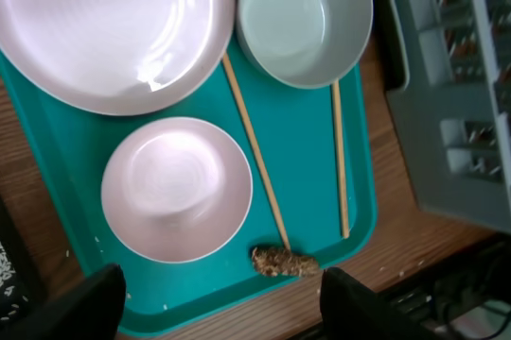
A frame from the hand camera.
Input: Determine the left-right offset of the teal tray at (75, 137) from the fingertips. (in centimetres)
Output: Left 12.5 centimetres.
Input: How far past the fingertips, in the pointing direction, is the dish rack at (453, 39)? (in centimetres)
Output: ~20.0 centimetres.
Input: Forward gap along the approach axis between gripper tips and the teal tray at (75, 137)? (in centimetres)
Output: ~17.3 centimetres.
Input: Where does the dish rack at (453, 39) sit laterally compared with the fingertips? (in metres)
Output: Right 0.188 metres.
